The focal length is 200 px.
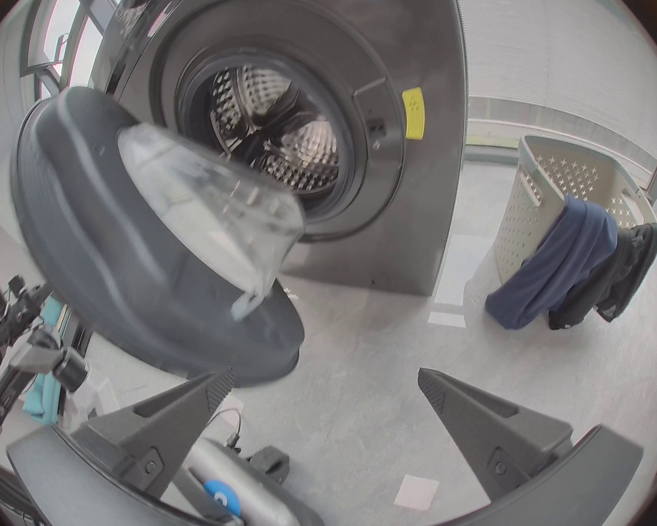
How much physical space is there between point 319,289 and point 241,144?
0.53 metres

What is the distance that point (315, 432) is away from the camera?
42.5cm

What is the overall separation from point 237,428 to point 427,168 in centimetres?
80.5

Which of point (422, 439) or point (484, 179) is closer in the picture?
point (422, 439)

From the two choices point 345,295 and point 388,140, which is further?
point 345,295

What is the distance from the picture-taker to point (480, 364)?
39.3cm

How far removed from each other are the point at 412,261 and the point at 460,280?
249 mm

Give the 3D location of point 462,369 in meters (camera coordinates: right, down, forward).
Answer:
(0.337, 0.261, 0.405)

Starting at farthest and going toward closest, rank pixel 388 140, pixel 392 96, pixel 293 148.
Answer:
pixel 293 148 → pixel 388 140 → pixel 392 96

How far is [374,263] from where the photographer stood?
1.527 ft

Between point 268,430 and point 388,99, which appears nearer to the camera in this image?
point 388,99

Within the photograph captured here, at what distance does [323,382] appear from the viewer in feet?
1.64

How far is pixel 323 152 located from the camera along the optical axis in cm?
53.6

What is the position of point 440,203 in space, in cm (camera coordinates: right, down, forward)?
(16.2, -8.7, 26.1)

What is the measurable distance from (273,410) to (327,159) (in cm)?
74.4

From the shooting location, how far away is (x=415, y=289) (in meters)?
0.51

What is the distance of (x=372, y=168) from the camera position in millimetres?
260

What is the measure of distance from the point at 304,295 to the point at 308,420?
0.39m

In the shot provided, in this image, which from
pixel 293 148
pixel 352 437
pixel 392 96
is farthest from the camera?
pixel 293 148

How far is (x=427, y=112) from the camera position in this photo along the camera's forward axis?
0.17 metres

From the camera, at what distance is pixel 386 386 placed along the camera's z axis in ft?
1.46

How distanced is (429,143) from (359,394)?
544 mm

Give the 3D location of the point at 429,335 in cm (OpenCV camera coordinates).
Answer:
(26.9, 19.1, 48.1)
